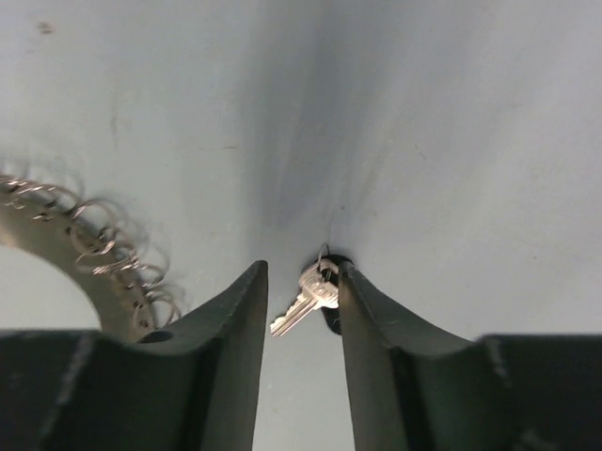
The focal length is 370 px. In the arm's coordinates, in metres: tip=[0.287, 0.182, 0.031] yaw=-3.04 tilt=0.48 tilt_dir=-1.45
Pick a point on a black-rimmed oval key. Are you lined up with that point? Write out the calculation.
Black-rimmed oval key: at (331, 314)
Spot straight below the gripper: (303, 248)
Gap right in the image ≈ 0.013 m
Gap up in the image ≈ -0.037 m
Image right, in the arm's axes = (cos(yaw), sin(yaw)) = (cos(-3.04), sin(-3.04)) = (-0.995, -0.101)
Image up, in the arm's axes = (-sin(yaw), cos(yaw)) = (0.101, -0.995)
Move = gap right × image right + gap up × image up = 0.013 × (-0.995, -0.101) + (-0.037) × (0.101, -0.995) = (-0.017, 0.036) m
Target = tip + move = (0.287, 0.182) + (-0.017, 0.036) = (0.270, 0.218) m
Length of the move = √((-0.017)² + 0.036²) = 0.040 m
Lined up (within 0.02 m)? 0.040 ≥ 0.02, so no
